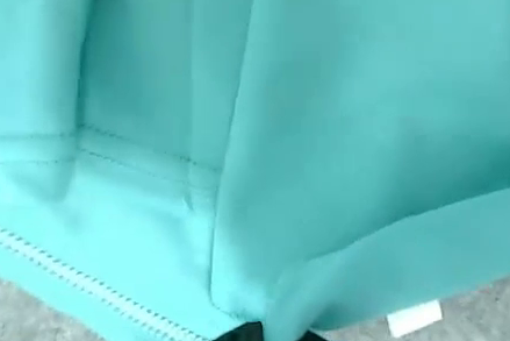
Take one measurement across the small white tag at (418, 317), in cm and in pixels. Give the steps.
Real span ≈ 1.8 cm
Edges: (388, 327), (440, 310)
Span in pixels = sqrt((440 - 388)^2 + (327 - 310)^2) = 55 px
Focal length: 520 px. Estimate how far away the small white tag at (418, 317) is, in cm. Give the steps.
Distance = focal length * real span / span in pixels = 520 * 1.8 / 55 = 17.0 cm
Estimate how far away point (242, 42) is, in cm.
13.4
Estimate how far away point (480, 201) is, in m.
0.15
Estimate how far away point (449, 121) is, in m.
0.14
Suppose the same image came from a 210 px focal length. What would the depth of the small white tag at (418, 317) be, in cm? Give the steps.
Distance = focal length * real span / span in pixels = 210 * 1.8 / 55 = 6.9 cm
